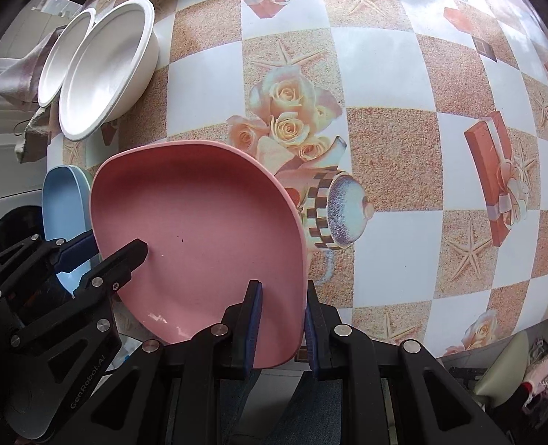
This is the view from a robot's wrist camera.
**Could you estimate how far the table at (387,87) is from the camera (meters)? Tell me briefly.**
Along the camera's viewing axis, the table at (387,87) is 0.136 m out.

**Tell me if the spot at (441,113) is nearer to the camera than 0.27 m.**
yes

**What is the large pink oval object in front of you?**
It looks like a plate.

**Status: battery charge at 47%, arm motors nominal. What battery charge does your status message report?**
47%

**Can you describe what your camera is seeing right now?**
I see my black gripper at a pink plate over a table with a checkered, rose-and-starfish patterned covering, with white and light blue dishes off to the left.

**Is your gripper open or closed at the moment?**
My gripper is open.

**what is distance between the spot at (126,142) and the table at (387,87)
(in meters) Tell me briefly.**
Straight-line distance, the spot at (126,142) to the table at (387,87): 0.251 m.

